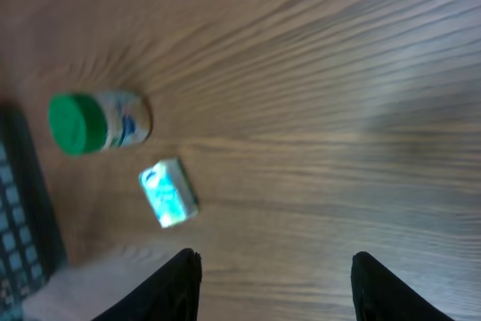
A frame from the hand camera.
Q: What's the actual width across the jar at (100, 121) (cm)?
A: about 6.2 cm
